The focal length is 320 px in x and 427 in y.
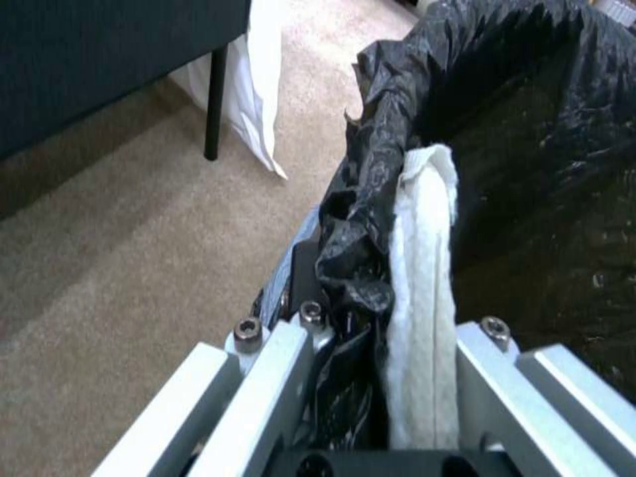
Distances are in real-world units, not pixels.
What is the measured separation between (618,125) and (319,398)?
0.592 feet

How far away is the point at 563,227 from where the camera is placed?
0.20 meters

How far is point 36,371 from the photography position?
360mm

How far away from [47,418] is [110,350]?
7.5 cm

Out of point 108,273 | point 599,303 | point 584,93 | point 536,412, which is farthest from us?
point 108,273

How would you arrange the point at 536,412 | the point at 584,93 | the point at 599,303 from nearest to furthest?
1. the point at 536,412
2. the point at 584,93
3. the point at 599,303

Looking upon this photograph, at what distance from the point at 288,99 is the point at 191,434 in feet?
2.72

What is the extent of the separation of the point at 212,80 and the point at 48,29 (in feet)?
0.91

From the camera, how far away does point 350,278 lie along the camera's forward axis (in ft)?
0.32

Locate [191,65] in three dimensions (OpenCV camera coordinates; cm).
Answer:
(-24.7, -25.3, 63.2)

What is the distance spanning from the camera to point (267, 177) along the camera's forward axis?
25.82 inches

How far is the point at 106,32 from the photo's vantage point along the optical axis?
32.5cm

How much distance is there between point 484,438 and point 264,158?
615mm

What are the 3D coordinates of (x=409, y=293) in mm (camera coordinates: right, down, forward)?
(26, 12, 94)

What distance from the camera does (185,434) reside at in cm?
6.8

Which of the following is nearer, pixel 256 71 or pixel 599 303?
pixel 599 303

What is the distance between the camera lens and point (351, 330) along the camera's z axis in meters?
0.09

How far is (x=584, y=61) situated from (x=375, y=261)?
0.13 m

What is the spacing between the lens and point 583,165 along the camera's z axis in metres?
0.18

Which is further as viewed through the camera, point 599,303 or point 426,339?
point 599,303

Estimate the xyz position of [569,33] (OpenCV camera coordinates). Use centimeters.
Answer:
(11.2, -6.8, 14.4)

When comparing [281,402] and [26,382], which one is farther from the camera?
[26,382]

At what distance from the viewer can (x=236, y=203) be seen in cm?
59.1
